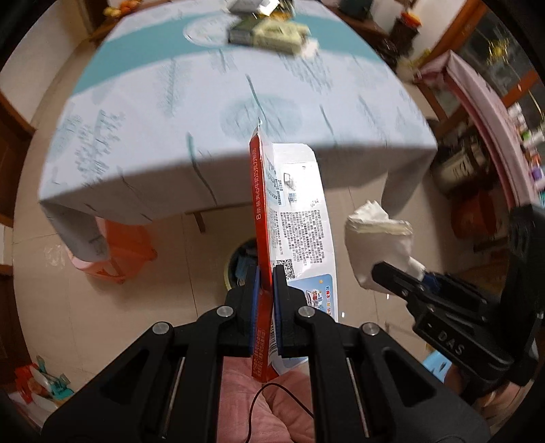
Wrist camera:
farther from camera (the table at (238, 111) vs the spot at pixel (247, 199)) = the spot at pixel (247, 199)
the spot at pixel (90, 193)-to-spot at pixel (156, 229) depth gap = 25.3 inches
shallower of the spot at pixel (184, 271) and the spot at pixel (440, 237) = the spot at pixel (184, 271)
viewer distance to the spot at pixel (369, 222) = 6.7 inches
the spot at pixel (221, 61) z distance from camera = 10.2 inches
